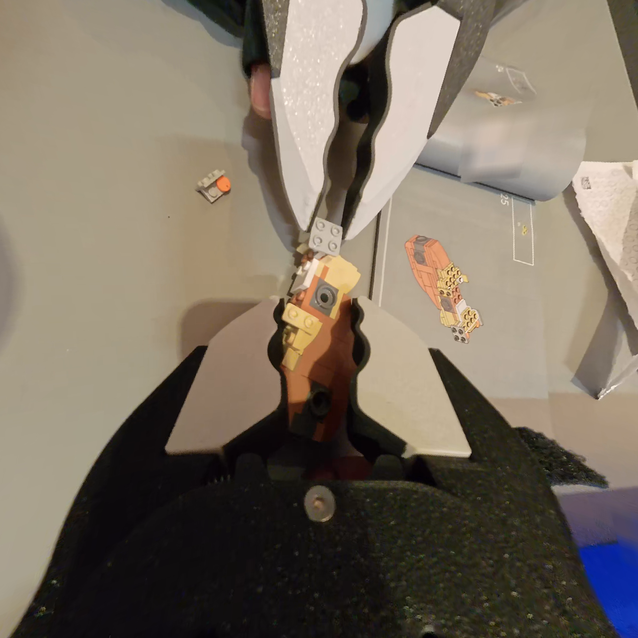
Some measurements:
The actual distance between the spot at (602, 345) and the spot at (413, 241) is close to 16.3 cm.
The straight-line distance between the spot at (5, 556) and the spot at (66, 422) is 4.9 cm.
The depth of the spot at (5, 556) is 10.4 cm.
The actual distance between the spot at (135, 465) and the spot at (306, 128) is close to 12.2 cm.
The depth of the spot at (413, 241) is 17.8 cm.
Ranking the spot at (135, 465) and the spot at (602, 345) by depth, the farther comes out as the spot at (602, 345).
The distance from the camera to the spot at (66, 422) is 11.8 cm.
